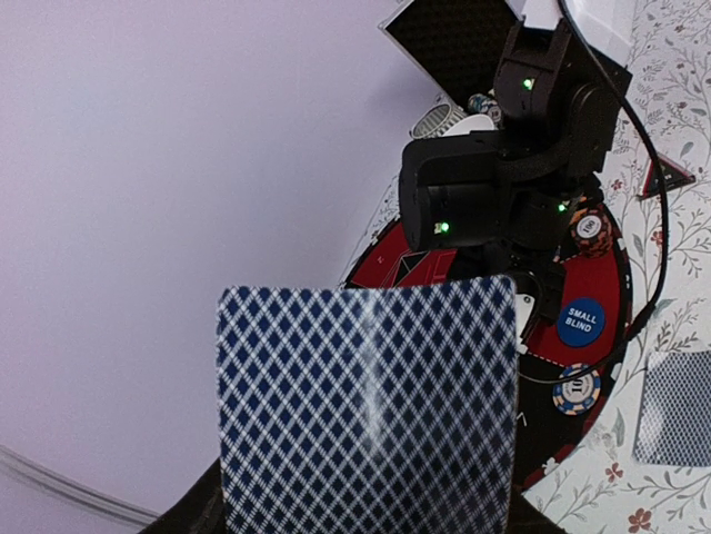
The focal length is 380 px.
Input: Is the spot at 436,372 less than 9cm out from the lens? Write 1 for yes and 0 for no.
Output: 1
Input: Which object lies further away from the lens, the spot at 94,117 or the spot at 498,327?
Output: spot at 94,117
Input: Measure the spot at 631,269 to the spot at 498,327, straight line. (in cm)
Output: 32.5
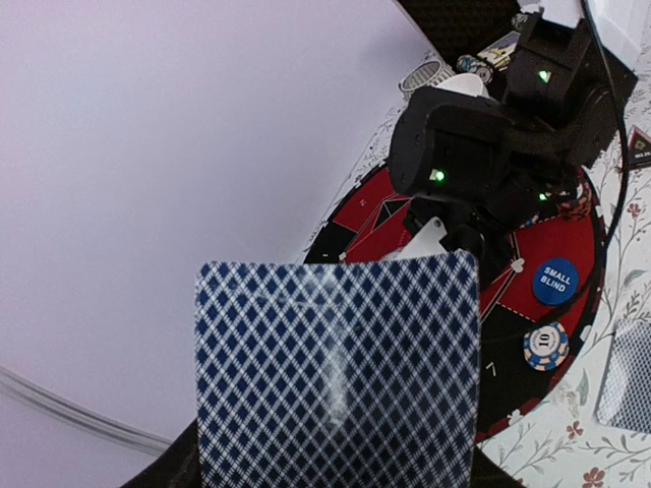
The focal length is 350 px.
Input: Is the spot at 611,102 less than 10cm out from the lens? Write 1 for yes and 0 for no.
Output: 0
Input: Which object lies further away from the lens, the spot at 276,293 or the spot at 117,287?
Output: spot at 117,287
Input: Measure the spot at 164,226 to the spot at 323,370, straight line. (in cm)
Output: 53.2
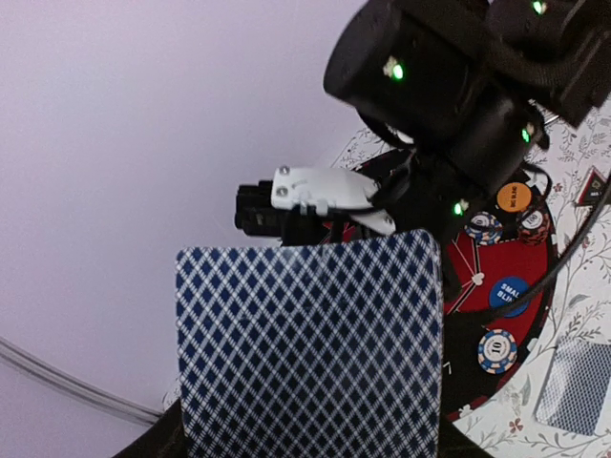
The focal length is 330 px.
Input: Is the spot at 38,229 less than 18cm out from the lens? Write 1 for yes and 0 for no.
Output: 0
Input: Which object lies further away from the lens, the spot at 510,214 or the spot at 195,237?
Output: spot at 195,237
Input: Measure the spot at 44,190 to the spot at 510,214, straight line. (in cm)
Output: 68.8
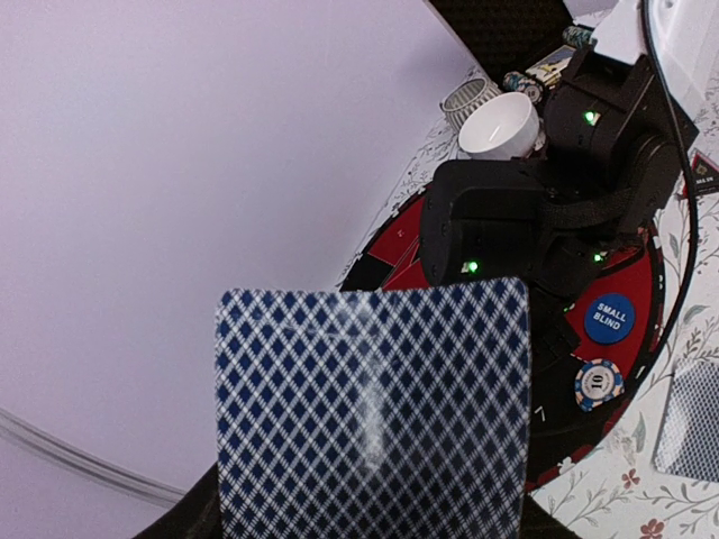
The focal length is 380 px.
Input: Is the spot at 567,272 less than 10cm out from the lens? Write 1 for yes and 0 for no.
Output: 0
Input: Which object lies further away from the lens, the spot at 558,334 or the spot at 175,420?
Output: spot at 175,420
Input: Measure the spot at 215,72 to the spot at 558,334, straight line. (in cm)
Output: 57.0
